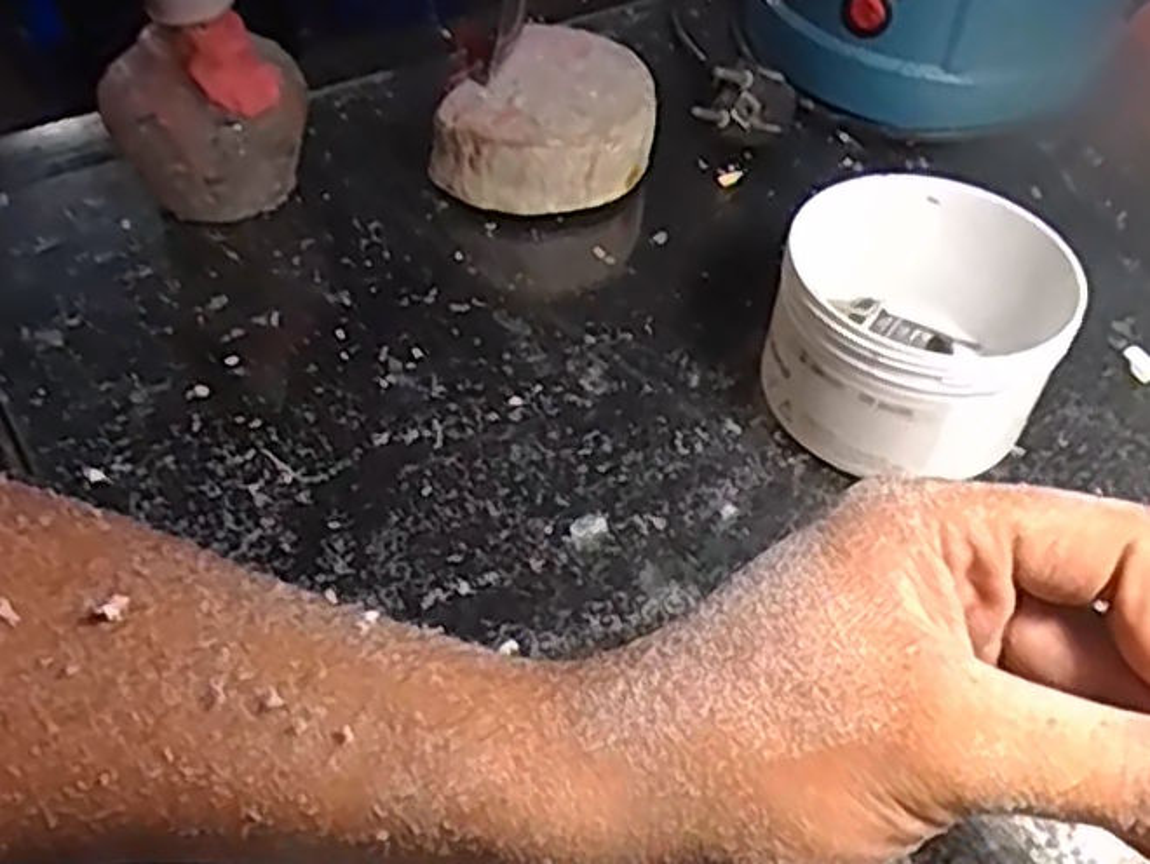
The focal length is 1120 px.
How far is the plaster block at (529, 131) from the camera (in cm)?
46.3
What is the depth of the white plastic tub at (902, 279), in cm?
37.8
